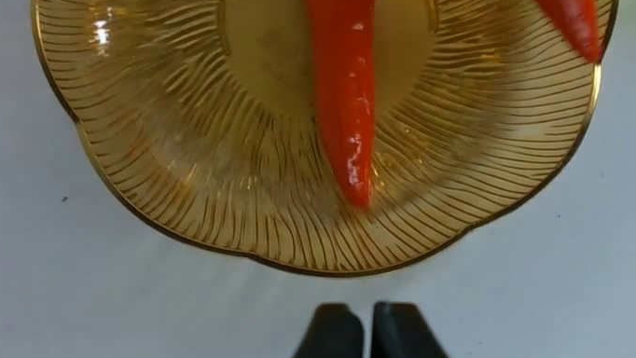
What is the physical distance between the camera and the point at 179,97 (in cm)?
38.1

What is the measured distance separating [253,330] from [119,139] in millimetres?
102

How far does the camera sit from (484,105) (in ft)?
1.264

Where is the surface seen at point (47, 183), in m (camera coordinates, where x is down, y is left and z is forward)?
(0.002, 0.122, 0.385)

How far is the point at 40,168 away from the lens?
0.386 metres

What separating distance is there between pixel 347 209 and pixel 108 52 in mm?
125

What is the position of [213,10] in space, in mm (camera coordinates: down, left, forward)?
(-78, 48, 389)

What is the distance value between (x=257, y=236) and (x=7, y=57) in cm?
14.6

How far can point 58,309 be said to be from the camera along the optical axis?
0.377 m

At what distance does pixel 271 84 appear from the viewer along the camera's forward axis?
0.386 m

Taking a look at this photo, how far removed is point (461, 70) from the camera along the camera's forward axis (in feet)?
1.281

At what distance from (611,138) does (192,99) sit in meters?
0.196

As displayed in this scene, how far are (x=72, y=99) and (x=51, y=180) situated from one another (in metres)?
0.051

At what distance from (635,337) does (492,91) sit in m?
0.129

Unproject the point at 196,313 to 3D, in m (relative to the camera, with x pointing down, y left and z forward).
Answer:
(0.060, 0.054, 0.378)

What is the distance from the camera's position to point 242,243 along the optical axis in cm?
34.9

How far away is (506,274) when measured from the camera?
1.258 ft

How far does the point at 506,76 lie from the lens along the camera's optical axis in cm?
38.6
